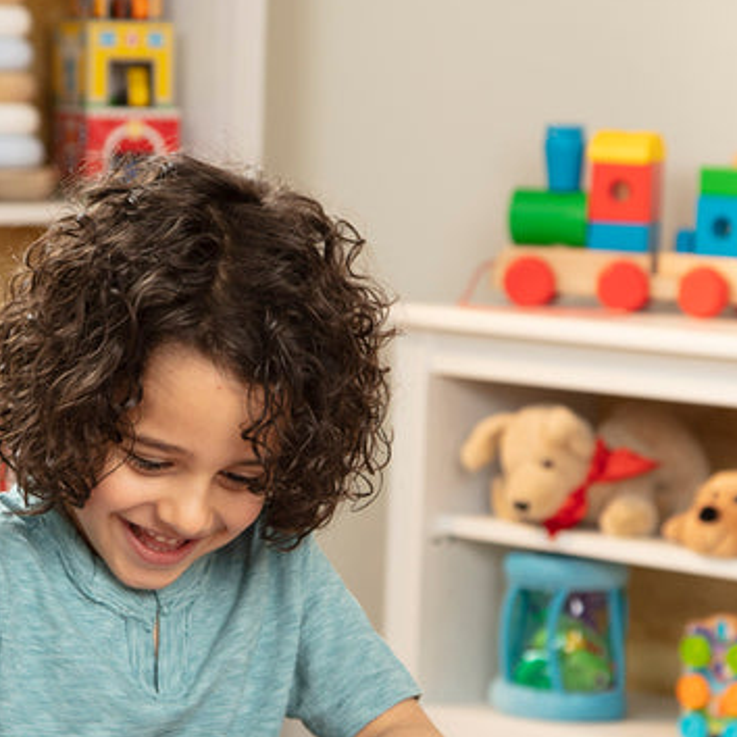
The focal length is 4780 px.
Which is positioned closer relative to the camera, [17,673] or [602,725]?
[17,673]

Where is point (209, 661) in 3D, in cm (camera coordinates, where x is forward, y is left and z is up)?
(280, 9, -17)

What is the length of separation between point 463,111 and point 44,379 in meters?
4.15

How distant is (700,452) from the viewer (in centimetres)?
624

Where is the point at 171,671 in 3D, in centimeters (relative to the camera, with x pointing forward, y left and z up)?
(277, 11, -18)

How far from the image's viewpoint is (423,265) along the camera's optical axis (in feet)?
22.5

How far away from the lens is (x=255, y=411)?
2622 mm

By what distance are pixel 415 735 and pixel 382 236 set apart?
4.15 metres

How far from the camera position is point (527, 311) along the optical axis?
20.2ft

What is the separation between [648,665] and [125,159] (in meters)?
3.83

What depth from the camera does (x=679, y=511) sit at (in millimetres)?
6205

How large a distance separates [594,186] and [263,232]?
3568 mm

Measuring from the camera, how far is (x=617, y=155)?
6.21 metres

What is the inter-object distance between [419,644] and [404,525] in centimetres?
16

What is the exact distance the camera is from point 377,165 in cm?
693

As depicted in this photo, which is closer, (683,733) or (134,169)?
(134,169)

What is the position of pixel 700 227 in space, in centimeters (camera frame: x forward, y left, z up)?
(615, -43, 18)

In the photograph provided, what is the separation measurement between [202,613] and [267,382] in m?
0.25

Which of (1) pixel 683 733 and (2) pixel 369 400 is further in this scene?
(1) pixel 683 733

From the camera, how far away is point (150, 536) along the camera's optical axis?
2690mm

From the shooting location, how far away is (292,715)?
2.92 m
